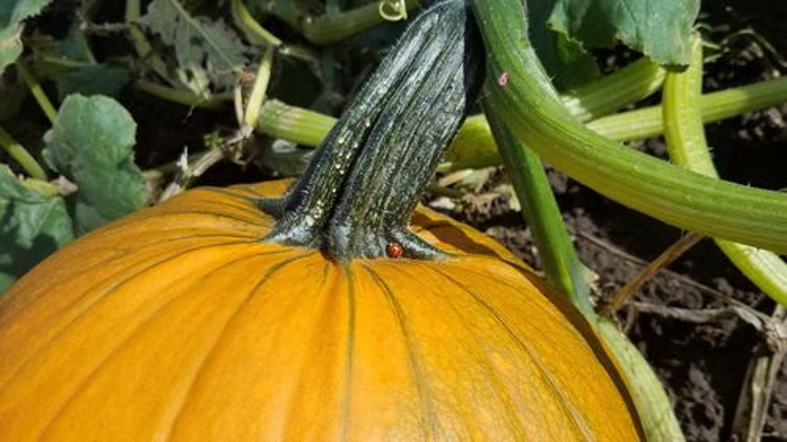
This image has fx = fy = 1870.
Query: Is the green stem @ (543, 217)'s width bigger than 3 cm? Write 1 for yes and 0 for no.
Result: 0
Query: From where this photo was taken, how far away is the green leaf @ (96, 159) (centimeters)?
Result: It's 102.3 cm away.
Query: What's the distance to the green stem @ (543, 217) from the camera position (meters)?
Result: The depth is 0.957 m.
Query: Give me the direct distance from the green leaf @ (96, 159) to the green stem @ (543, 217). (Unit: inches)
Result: I get 9.8 in.
